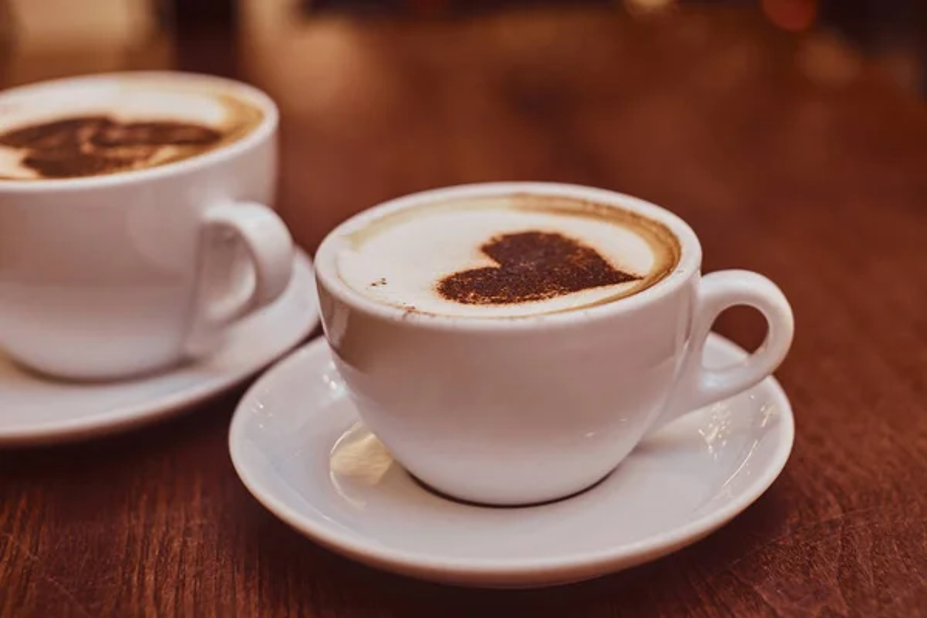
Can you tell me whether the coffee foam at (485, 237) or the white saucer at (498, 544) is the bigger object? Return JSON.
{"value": "white saucer"}
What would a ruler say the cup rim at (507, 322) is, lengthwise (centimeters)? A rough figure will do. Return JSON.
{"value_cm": 10}
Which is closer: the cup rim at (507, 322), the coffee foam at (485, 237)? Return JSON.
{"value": "cup rim"}
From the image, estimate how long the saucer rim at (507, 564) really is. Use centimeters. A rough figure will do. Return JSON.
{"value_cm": 12}
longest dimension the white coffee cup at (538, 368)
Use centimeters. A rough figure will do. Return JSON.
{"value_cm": 11}
